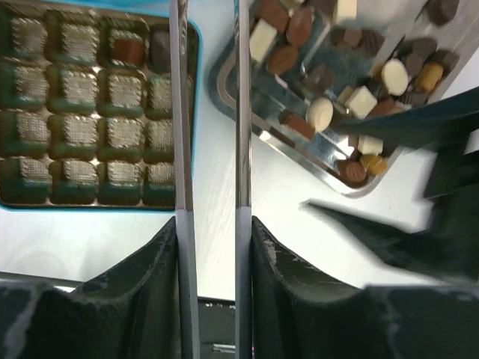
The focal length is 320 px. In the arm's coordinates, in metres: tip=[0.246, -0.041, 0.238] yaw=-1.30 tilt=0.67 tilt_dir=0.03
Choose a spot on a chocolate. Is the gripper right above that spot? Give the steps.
Chocolate: at (283, 57)
Spot straight below the gripper: (180, 150)
Gap right in the image ≈ 0.111 m
Gap up in the image ≈ 0.099 m
Image right, in the arm's axes = (cos(yaw), sin(yaw)) = (cos(-1.30), sin(-1.30)) = (0.267, -0.964)
Image up, in the arm's axes = (-sin(yaw), cos(yaw)) = (0.964, 0.267)
Move = gap right · image right + gap up · image up = 0.111 · (0.267, -0.964) + 0.099 · (0.964, 0.267) = (0.125, -0.081) m
Target = tip + move = (0.246, -0.041) + (0.125, -0.081) = (0.371, -0.122) m
Length of the move = √(0.125² + (-0.081)²) = 0.149 m
Lined up (within 0.02 m)? 0.149 ≥ 0.02, so no
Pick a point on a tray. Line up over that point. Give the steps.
Tray: at (78, 106)
Spot straight below the gripper: (180, 150)
Gap right in the image ≈ -0.094 m
Gap up in the image ≈ 0.050 m
Image right, in the arm's axes = (cos(yaw), sin(yaw)) = (cos(-1.30), sin(-1.30)) = (0.267, -0.964)
Image up, in the arm's axes = (-sin(yaw), cos(yaw)) = (0.964, 0.267)
Move = gap right · image right + gap up · image up = -0.094 · (0.267, -0.964) + 0.050 · (0.964, 0.267) = (0.023, 0.104) m
Target = tip + move = (0.246, -0.041) + (0.023, 0.104) = (0.269, 0.063) m
Length of the move = √(0.023² + 0.104²) = 0.107 m
Lined up before moving (within 0.02 m)? 0.107 ≥ 0.02, so no
